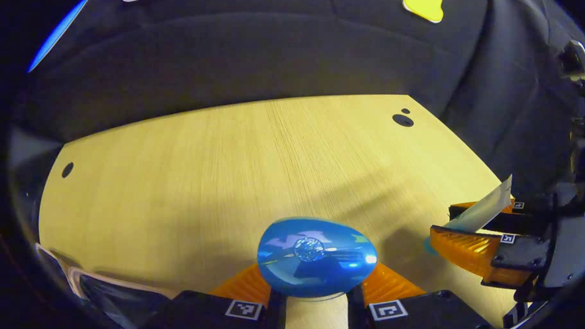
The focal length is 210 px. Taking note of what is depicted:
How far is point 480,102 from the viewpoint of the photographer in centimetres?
45.7

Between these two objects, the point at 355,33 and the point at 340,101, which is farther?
the point at 340,101

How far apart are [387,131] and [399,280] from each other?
379 millimetres

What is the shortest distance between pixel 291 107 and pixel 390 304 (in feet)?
1.43

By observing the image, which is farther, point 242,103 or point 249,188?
point 242,103

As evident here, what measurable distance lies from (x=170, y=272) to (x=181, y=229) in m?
0.07

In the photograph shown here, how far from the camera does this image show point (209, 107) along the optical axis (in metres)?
0.42

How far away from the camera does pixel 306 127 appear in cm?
39.7

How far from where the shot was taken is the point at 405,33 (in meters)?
0.32

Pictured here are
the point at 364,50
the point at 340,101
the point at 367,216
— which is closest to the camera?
the point at 367,216

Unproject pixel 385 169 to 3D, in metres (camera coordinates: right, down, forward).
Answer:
(0.157, 0.009, 0.329)

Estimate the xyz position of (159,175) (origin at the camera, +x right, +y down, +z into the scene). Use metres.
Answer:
(-0.226, 0.022, 0.297)

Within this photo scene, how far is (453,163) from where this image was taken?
0.34 meters

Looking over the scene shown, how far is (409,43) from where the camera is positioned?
34.9 cm

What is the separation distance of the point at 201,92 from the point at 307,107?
0.768 ft

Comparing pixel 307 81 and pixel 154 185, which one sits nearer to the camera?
pixel 154 185

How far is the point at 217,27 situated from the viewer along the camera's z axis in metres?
0.26

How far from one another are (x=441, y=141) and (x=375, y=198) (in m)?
0.27

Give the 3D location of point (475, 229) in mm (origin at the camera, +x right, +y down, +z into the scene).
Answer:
(158, 69, 121)

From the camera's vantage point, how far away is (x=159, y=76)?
0.30 metres

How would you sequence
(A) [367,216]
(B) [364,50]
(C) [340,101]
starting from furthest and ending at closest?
(C) [340,101] → (B) [364,50] → (A) [367,216]

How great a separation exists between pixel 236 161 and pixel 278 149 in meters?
0.07

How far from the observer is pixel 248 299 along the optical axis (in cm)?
7.8
